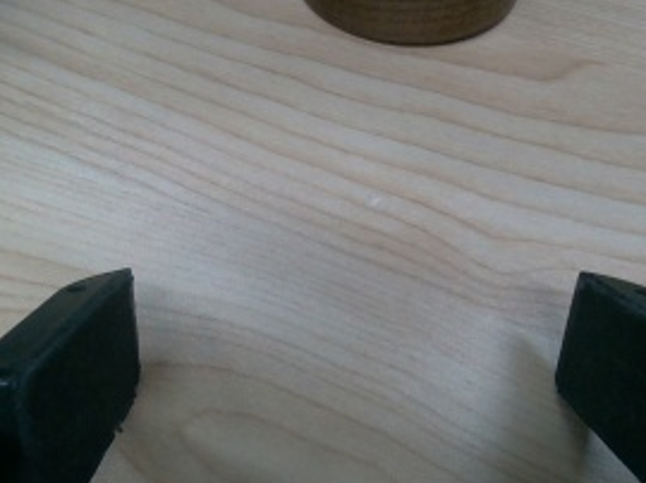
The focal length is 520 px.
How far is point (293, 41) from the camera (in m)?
0.144
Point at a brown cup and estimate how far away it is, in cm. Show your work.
Position in the image: (395, 17)
Endpoints: (324, 17), (503, 17)
Size in pixels = 503 - 324 = 179 px
Physical size ~ 4.9 cm
Distance = focal length * physical size / size in pixels = 520 * 4.9 / 179 = 14.2 cm
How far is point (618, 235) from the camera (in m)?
0.114
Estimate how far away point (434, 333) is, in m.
0.104
